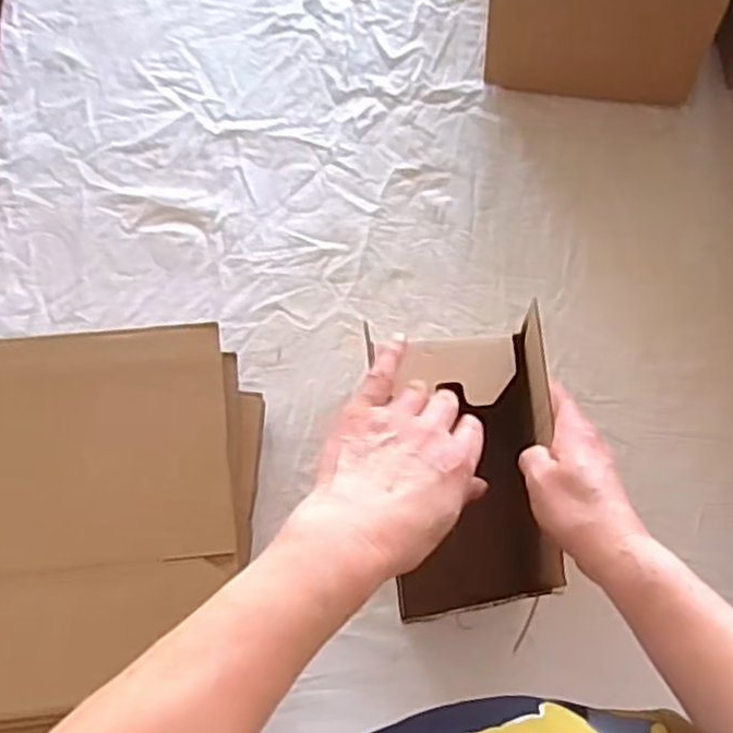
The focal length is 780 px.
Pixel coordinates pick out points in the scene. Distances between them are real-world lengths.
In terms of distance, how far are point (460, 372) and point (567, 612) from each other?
0.23 meters

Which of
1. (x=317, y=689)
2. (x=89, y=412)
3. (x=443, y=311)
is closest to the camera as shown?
(x=317, y=689)

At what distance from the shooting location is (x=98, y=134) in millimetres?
781

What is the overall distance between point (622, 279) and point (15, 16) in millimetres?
592

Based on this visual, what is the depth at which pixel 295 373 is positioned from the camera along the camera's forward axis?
69.6 cm

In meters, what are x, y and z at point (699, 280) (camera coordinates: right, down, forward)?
(0.307, -0.078, 0.702)

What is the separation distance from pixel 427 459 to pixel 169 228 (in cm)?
41.2

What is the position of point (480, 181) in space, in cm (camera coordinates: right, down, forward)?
(10.9, -16.5, 74.8)

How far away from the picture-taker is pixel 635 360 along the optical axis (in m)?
0.68

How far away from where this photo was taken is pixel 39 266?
0.74m

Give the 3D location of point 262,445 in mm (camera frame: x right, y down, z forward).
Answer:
(-83, 70, 674)

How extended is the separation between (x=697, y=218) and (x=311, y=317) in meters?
0.37

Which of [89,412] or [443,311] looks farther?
[443,311]

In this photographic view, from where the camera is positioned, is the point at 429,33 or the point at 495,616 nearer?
the point at 495,616

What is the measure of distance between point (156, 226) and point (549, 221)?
348 millimetres

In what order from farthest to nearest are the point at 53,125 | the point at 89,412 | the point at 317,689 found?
the point at 53,125, the point at 89,412, the point at 317,689

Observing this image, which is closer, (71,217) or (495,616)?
(495,616)

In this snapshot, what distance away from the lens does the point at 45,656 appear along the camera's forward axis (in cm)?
60.0

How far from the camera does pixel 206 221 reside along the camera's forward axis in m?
0.75

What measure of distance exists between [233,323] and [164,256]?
0.09 meters

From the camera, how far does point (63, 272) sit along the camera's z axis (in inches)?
29.23

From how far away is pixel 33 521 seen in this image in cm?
62.9

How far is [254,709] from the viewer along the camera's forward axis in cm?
33.5
